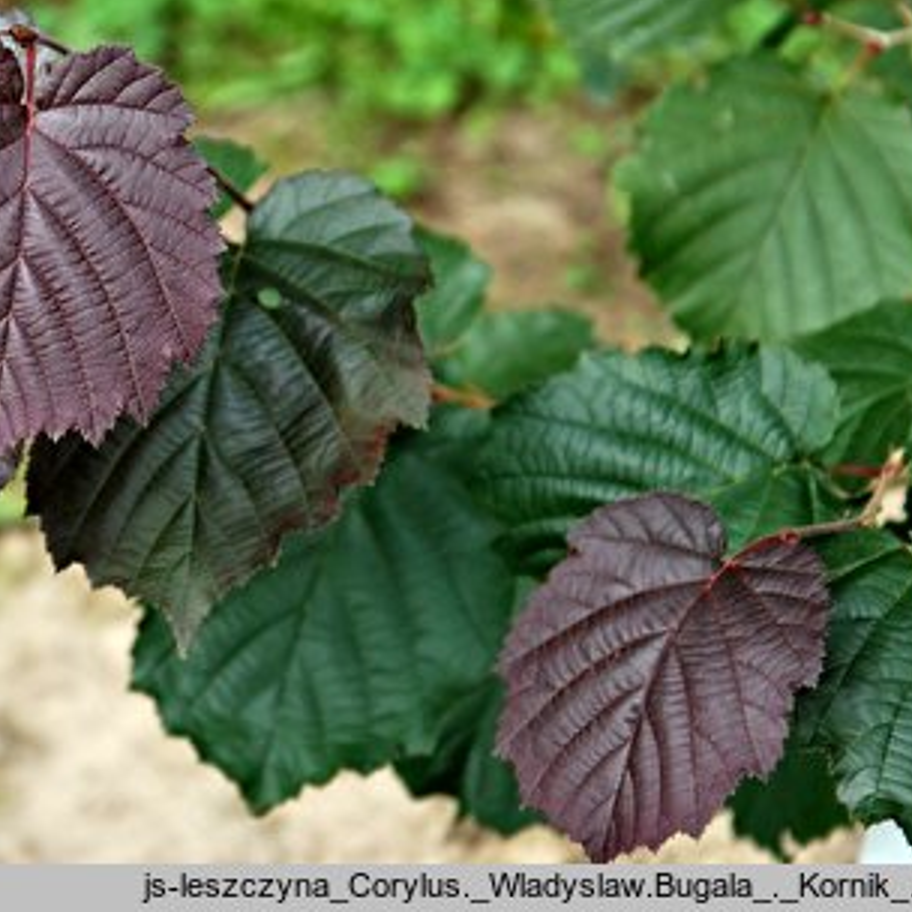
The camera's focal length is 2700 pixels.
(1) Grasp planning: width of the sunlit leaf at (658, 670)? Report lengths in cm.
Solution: 5.6 cm
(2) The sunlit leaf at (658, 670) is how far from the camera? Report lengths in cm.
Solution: 52.0 cm
